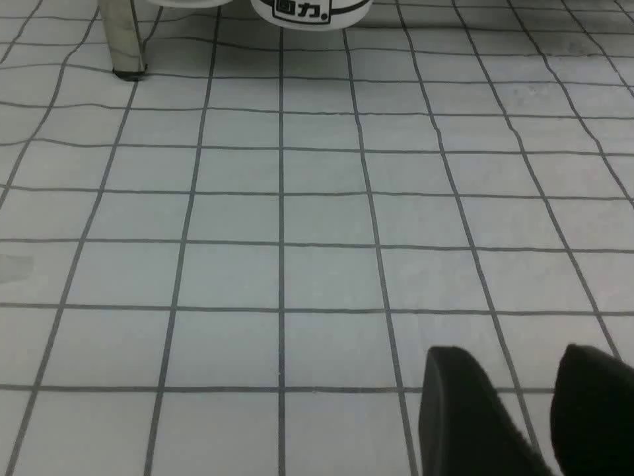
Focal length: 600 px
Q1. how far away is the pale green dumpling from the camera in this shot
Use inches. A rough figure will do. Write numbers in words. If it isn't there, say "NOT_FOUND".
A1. NOT_FOUND

Q2. Give me the depth of the shelf leg. Use inches. A rough figure will do. Write numbers in words. If it isn't there, say "NOT_FOUND".
A2. fifteen inches

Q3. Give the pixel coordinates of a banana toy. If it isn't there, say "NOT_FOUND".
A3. NOT_FOUND

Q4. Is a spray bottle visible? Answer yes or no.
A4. no

